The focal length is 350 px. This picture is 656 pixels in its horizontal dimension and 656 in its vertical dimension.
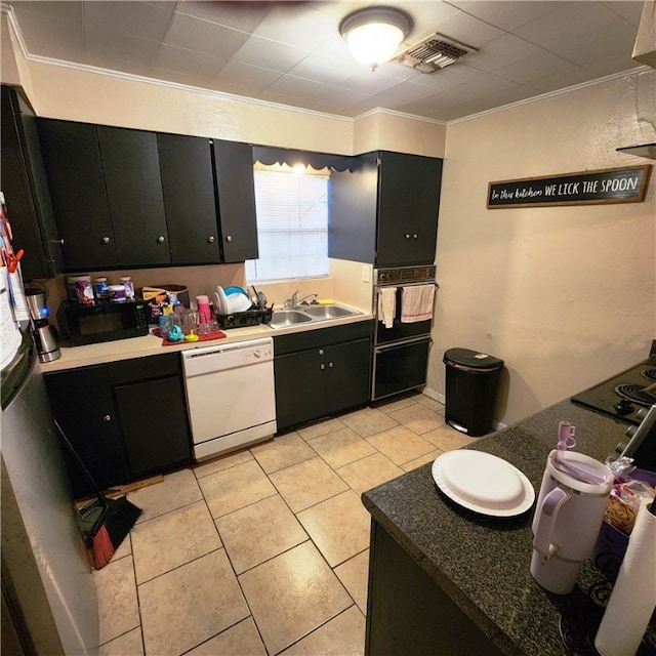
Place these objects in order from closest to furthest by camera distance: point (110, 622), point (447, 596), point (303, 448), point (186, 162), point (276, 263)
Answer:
point (447, 596), point (110, 622), point (186, 162), point (303, 448), point (276, 263)

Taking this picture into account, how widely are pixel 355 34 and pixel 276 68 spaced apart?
0.61m

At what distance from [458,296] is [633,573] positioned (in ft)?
8.85

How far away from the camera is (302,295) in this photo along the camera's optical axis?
3.29 m

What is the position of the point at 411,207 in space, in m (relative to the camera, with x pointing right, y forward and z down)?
(0.71, 2.93, -1.02)

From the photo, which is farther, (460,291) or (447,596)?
(460,291)

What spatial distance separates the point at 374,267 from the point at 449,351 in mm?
952

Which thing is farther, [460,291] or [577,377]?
[460,291]

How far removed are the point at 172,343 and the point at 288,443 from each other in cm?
118

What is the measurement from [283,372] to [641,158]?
2.54 meters

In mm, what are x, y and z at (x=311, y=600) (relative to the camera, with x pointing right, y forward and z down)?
(-77, 1577, 1243)

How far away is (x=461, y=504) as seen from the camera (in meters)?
0.90

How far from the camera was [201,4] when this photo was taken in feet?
4.44

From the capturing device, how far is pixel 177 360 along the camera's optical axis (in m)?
2.20

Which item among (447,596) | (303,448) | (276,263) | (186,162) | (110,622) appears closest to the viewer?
(447,596)

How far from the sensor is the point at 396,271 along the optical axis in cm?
300

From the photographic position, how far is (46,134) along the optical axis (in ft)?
6.15

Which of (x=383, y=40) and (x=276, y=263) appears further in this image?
(x=276, y=263)

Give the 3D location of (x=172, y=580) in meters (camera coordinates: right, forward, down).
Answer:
(-0.74, 1.65, 1.21)

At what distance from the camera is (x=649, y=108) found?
1.86 m

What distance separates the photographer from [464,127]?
2.78 metres

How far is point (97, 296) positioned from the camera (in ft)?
7.29

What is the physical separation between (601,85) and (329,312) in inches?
93.6
